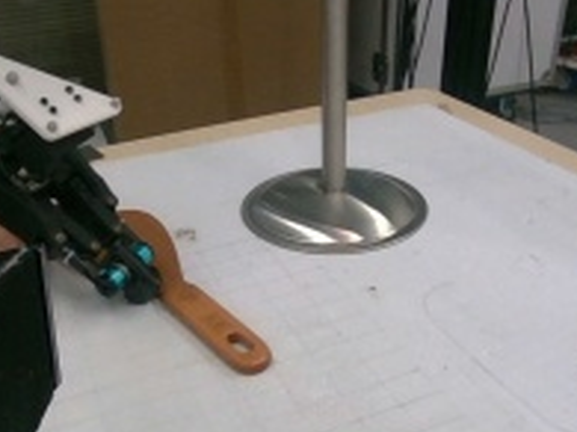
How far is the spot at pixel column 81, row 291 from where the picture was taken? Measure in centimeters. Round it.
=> 43 cm
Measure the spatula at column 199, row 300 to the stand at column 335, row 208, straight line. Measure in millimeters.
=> 148 mm
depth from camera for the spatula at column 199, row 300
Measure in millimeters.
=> 401 mm
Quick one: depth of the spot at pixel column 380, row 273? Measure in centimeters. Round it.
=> 44 cm
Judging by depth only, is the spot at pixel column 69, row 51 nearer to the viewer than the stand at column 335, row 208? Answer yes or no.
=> no
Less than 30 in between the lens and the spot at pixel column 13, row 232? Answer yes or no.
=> yes
